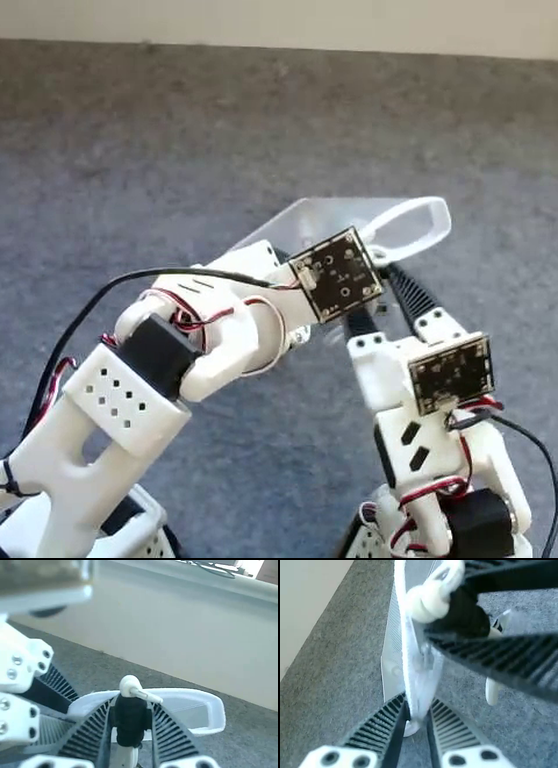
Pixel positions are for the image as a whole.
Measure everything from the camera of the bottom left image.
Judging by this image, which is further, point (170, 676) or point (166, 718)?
point (170, 676)

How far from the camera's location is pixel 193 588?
0.433 m

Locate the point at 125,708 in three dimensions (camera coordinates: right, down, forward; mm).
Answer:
(-11, 26, 114)

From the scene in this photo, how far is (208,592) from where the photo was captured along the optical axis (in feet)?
1.396

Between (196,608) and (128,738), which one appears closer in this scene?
(128,738)

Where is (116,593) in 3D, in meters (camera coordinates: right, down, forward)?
(-0.071, -0.180, 0.496)

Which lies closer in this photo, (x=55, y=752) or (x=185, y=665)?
(x=55, y=752)

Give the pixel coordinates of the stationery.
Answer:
[131,722]

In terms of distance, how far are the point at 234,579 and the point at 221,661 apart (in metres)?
0.186

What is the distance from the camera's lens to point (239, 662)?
18.55 inches

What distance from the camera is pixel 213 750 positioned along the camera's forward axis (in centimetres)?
34.9

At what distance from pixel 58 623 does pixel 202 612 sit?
418 millimetres

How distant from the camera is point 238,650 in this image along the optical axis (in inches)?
18.13

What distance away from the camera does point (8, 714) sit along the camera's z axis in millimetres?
90

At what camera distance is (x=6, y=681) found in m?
0.093

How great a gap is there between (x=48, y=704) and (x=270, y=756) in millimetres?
399

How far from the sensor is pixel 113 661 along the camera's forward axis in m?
0.559

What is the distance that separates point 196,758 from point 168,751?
0.040ft
